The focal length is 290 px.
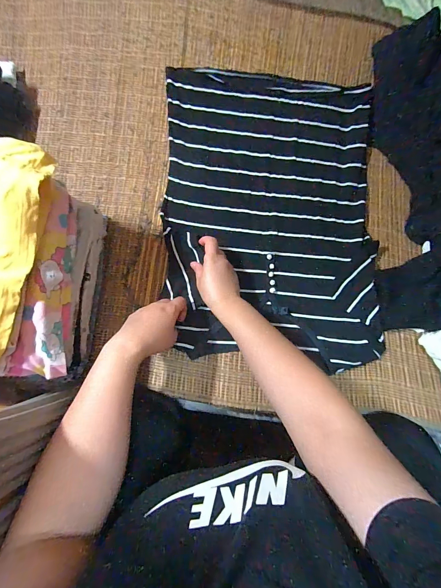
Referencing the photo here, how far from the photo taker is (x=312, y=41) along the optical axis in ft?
1.795

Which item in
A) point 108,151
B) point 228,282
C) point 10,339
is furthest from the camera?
point 108,151

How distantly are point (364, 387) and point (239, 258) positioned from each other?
29.7cm

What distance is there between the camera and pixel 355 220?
0.546 metres

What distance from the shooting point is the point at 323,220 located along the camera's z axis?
0.540 meters

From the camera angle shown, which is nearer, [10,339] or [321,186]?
[10,339]

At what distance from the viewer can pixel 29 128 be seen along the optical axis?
0.515 m

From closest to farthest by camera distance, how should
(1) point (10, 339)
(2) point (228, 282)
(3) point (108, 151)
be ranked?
(1) point (10, 339) → (2) point (228, 282) → (3) point (108, 151)

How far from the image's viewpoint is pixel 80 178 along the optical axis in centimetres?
51.4

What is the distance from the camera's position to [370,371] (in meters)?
0.491

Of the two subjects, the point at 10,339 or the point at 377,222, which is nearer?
the point at 10,339

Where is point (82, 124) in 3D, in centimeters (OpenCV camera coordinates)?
(-25.9, -31.8, 52.7)

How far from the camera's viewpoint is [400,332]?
0.511 meters

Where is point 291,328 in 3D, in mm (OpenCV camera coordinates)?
(119, 57, 496)

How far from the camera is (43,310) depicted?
326mm

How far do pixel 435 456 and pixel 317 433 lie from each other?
0.236m

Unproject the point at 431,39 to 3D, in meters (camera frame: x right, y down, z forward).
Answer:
(0.376, -0.455, 0.516)

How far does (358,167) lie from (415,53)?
221mm

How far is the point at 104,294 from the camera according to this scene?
476 millimetres

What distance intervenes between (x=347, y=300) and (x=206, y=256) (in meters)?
0.261

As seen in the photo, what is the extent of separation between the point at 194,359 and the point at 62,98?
0.536 m

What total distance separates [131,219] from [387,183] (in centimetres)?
49.6

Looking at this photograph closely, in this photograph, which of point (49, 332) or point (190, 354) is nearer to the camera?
point (49, 332)
